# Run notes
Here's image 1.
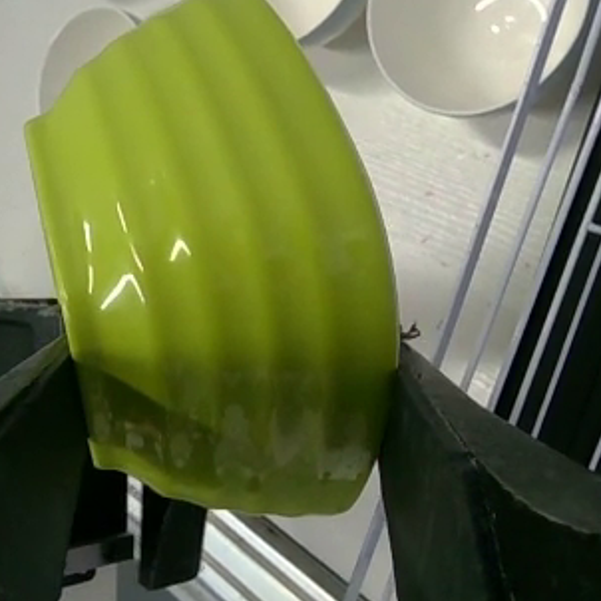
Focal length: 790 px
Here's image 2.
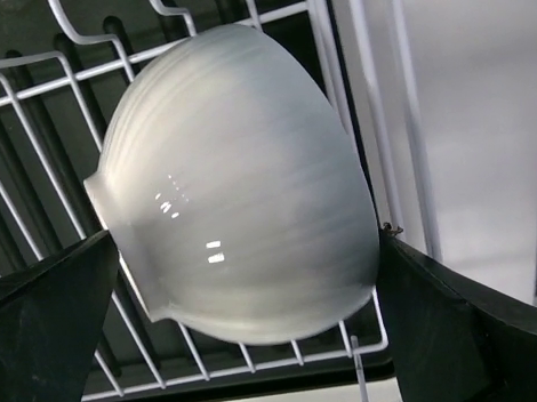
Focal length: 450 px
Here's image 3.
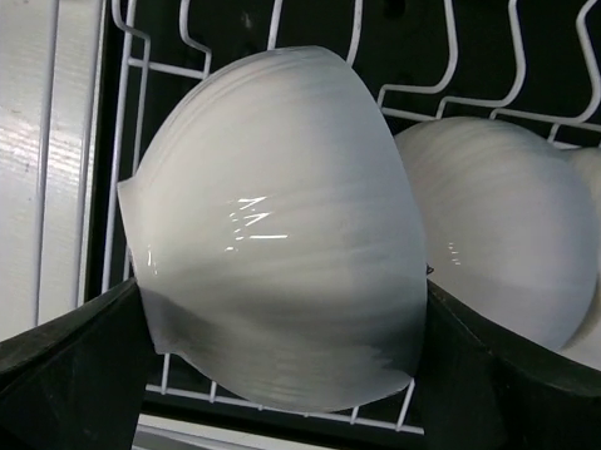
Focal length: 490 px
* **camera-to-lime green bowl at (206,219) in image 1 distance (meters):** 0.121
